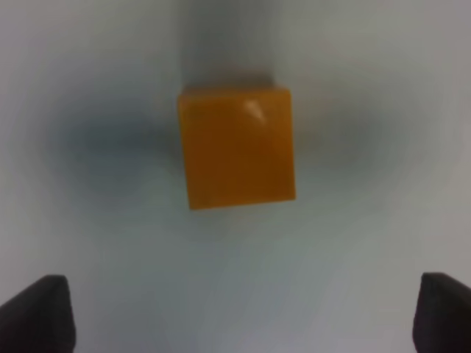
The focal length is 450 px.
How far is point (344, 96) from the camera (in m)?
0.204
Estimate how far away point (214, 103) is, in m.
0.169
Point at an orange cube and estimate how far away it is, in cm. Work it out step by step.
Pixel: (236, 132)
Edges: (233, 90), (241, 204)
Apparent size = √((241 − 233)² + (204 − 90)²) = 114 px
True size ≈ 4.5 cm
Distance from the camera = focal length × true size ÷ apparent size = 450 × 4.5 ÷ 114 = 17.8 cm
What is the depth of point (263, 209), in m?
0.217
